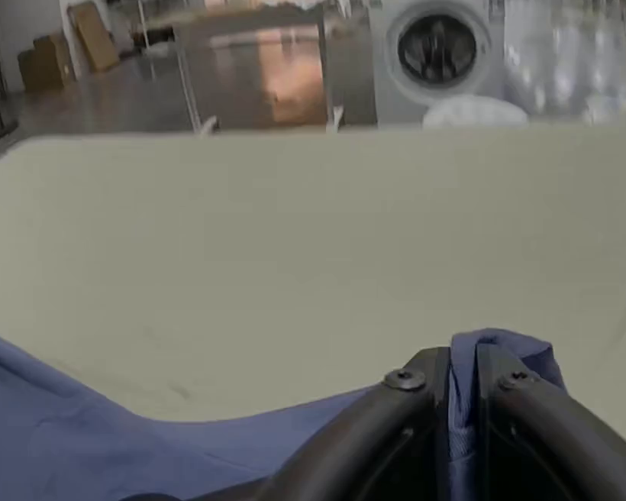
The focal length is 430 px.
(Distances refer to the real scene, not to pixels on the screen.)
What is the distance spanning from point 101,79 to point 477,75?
4.545 m

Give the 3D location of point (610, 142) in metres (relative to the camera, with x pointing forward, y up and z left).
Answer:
(0.632, 0.186, -0.529)

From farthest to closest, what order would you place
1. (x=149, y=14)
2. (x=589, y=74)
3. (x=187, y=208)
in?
(x=149, y=14)
(x=589, y=74)
(x=187, y=208)

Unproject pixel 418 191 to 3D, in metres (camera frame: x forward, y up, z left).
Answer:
(0.627, 0.087, -0.156)

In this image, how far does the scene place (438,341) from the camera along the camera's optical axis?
41.0cm

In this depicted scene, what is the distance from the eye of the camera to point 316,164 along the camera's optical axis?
0.751 meters

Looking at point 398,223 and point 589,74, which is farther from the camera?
point 589,74

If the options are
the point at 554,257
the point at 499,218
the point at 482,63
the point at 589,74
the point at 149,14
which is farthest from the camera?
the point at 149,14

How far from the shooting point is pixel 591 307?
0.384 meters

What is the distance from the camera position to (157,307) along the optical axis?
1.758 feet

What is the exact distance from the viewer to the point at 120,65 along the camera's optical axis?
5.062 metres

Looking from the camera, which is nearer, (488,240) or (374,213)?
(488,240)

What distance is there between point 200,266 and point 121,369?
176 mm

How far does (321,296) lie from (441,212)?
208 millimetres

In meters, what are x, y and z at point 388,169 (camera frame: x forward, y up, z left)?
(0.697, 0.131, -0.121)

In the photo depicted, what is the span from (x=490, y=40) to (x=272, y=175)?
1368mm

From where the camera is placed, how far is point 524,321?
15.71 inches

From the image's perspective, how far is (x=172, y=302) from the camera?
21.24 inches

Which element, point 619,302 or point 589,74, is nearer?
point 619,302

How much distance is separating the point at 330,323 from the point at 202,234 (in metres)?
0.271

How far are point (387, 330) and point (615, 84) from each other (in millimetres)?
3061

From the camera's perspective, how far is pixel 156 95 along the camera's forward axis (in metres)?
3.574

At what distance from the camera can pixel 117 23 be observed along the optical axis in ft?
17.182
